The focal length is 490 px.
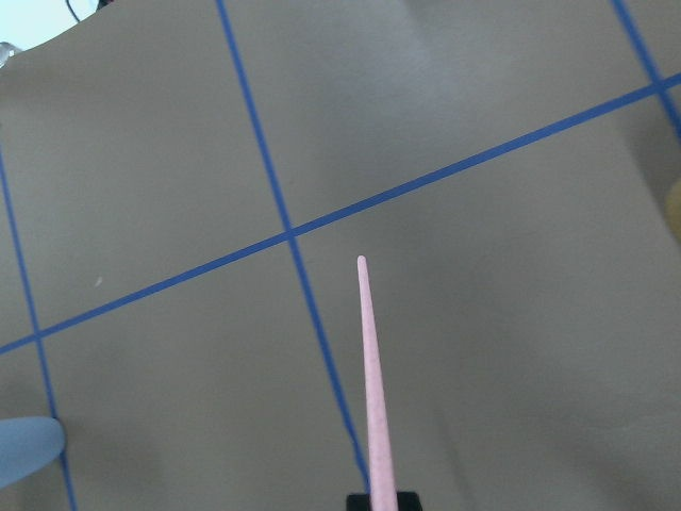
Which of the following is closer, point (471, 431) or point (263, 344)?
point (471, 431)

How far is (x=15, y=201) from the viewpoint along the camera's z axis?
695 mm

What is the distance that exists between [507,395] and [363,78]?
14.50 inches

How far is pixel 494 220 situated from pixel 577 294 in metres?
0.104

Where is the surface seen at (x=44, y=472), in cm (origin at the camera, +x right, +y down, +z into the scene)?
(-39.0, 28.6, 64.2)

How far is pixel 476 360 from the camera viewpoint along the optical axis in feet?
1.609

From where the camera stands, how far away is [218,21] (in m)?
0.615

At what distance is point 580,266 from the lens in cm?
46.8

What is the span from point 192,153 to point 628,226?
0.488 meters

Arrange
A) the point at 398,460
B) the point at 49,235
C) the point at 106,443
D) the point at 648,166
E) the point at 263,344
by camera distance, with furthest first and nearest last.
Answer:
the point at 49,235 → the point at 106,443 → the point at 263,344 → the point at 398,460 → the point at 648,166

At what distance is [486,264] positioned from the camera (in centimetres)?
49.5

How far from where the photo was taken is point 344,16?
56.4cm

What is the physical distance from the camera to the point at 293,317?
553 millimetres

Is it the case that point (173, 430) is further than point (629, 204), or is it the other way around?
point (173, 430)

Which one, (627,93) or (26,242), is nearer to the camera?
(627,93)

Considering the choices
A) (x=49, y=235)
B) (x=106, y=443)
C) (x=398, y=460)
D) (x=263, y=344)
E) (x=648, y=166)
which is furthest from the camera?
(x=49, y=235)

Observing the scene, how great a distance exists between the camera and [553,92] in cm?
48.9

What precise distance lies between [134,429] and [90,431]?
6.8 cm

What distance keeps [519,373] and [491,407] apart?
44 mm

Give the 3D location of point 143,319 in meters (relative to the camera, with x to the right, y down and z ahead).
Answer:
(-0.248, 0.082, 0.614)

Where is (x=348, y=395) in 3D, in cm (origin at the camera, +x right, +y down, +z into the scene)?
(0.7, 15.1, 52.7)

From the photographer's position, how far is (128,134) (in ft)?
2.113

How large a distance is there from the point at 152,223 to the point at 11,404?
1.072ft
